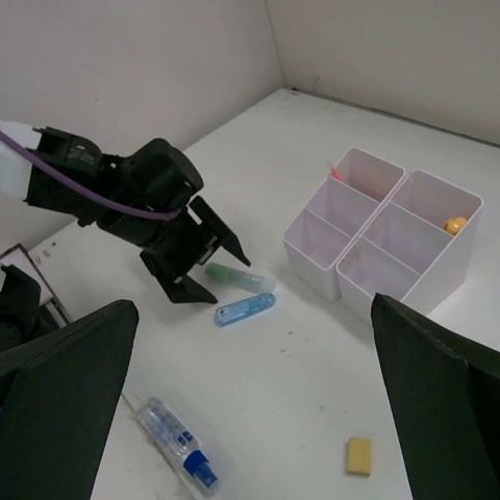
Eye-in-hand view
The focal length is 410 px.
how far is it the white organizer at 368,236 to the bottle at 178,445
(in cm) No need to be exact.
Around 32 centimetres, point to point.
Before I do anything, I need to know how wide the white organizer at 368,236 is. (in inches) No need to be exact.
Roughly 9 inches.
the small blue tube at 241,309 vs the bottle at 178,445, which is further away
The small blue tube, it's more distant.
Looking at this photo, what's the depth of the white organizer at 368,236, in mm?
Close to 507 millimetres.
